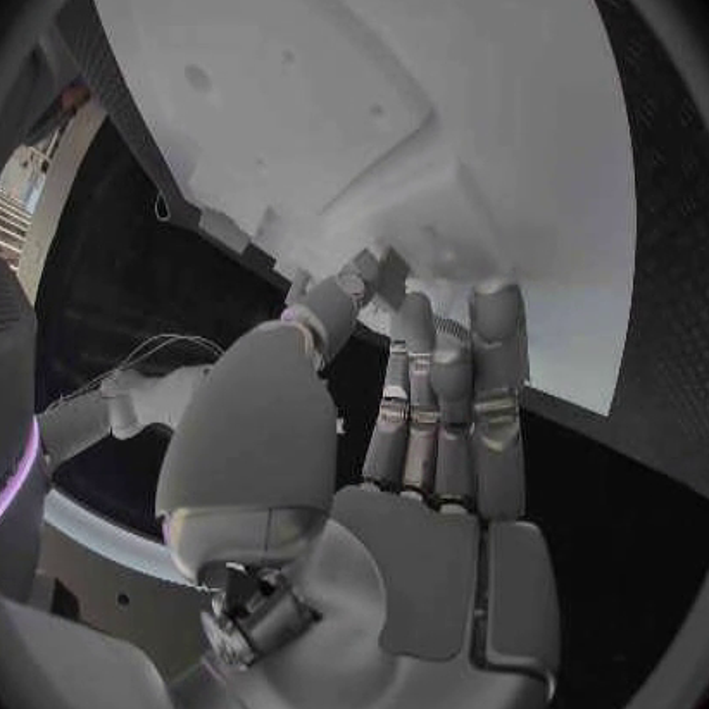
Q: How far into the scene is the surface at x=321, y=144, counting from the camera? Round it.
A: ~3 in
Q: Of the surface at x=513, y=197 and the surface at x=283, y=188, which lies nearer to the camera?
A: the surface at x=513, y=197
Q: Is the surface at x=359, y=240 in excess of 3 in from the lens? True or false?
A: true
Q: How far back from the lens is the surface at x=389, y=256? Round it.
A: ~5 in
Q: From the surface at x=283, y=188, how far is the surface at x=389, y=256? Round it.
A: ~3 in
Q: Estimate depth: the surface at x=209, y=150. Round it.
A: ~5 in
